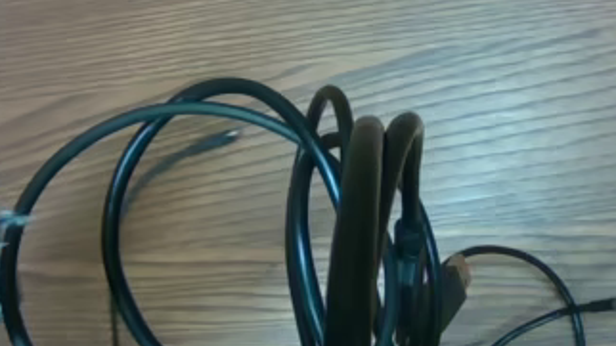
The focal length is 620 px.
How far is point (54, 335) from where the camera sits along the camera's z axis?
0.46 metres

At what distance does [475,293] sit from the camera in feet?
1.27

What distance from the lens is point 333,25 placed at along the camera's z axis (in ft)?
1.42

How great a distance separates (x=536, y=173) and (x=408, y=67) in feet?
0.36

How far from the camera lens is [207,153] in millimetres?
445

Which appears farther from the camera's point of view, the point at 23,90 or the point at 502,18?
the point at 23,90

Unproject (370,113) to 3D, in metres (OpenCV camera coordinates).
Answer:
(0.043, -0.039, 0.419)

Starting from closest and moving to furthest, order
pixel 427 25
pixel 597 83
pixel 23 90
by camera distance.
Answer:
pixel 597 83 < pixel 427 25 < pixel 23 90

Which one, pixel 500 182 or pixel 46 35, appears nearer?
pixel 500 182

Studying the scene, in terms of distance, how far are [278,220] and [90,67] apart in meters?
0.18

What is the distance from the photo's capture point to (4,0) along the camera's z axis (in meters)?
0.50

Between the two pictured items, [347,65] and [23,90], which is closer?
[347,65]

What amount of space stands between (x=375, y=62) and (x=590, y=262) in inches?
7.53

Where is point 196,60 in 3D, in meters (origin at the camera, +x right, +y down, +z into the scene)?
(-0.077, -0.079, 0.455)

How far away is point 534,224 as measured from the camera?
383mm

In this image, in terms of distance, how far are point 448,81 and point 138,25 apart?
22.7 centimetres

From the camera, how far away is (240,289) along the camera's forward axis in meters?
0.43

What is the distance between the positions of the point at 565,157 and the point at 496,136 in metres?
0.04

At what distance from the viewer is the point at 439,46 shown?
41.2 centimetres

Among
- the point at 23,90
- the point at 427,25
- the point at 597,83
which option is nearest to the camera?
the point at 597,83

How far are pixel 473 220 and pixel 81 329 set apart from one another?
28.7 centimetres

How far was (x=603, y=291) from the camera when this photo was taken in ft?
1.21

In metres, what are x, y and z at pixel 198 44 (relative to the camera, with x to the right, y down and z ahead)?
(-0.076, -0.090, 0.456)
